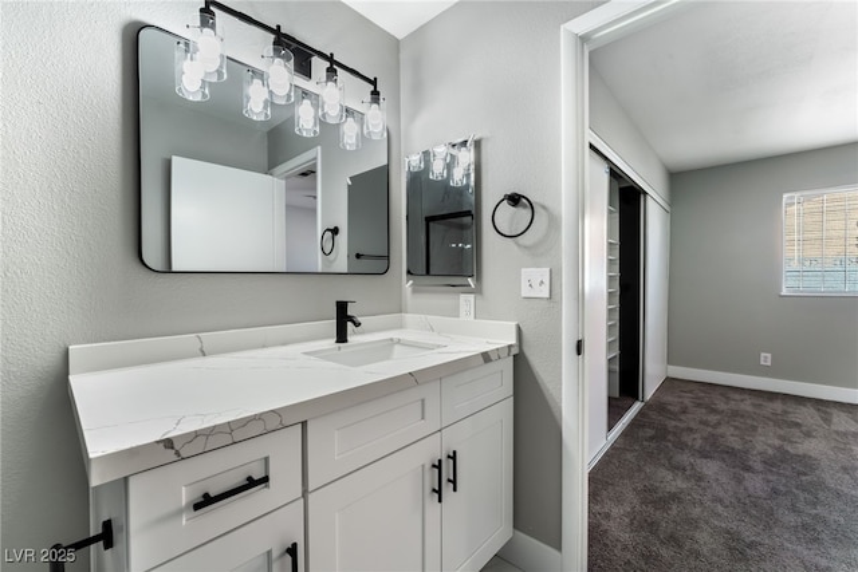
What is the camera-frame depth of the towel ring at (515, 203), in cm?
148.7
